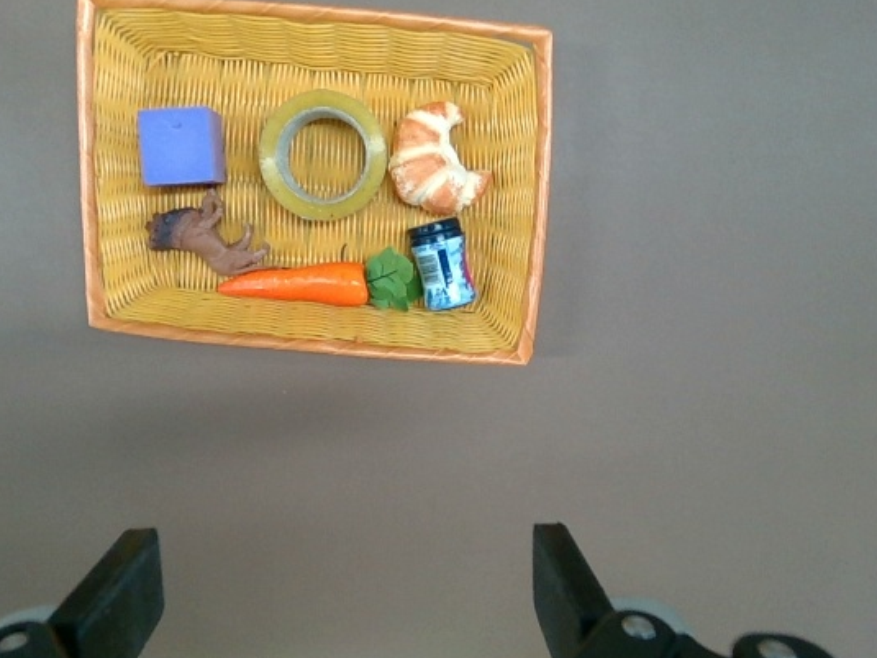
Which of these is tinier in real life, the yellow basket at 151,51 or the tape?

tape

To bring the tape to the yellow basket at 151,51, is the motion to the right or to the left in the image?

left

